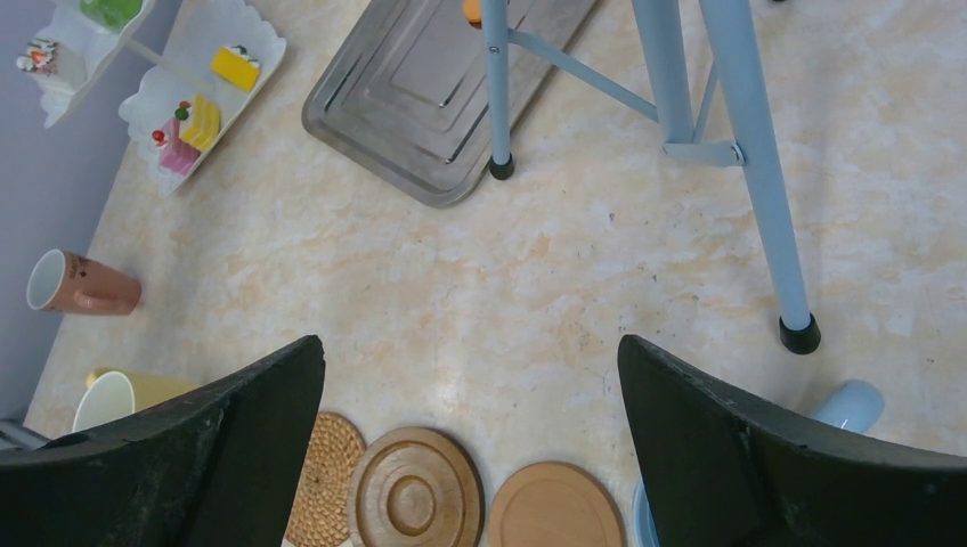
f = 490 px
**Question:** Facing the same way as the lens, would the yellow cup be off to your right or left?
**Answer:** Left.

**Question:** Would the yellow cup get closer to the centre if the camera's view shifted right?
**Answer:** No.

